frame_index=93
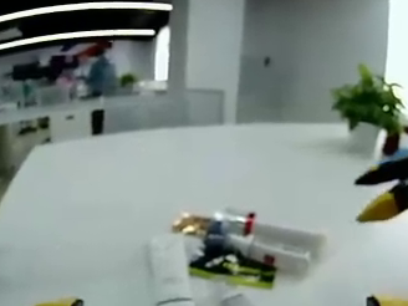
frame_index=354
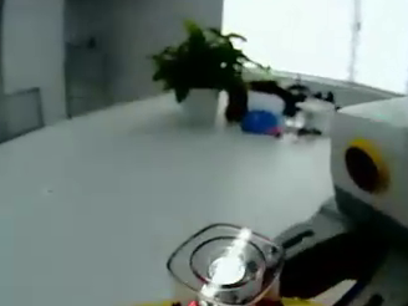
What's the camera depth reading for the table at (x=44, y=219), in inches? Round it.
15 inches
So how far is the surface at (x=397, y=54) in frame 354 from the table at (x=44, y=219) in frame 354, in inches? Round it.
95 inches
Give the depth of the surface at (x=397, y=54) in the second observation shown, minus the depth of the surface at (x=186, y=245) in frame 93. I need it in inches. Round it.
49 inches
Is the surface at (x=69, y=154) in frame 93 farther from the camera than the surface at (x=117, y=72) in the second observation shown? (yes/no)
no
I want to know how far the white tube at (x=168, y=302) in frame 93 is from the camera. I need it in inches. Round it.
10 inches
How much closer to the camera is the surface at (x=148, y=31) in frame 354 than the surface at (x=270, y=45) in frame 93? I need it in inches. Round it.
29 inches
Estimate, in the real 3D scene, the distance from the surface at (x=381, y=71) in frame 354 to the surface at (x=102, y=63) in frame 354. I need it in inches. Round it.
113 inches
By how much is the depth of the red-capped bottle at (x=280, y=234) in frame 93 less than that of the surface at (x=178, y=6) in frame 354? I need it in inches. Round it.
76 inches
